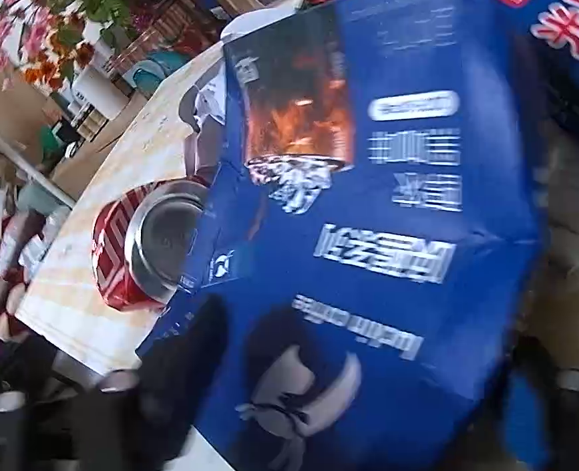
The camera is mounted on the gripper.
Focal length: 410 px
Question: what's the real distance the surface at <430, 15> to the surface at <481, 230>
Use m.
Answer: 0.056 m

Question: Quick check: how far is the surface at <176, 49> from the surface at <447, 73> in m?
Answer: 0.835 m

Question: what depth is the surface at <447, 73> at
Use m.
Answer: 0.090 m

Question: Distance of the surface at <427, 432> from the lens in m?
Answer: 0.078 m

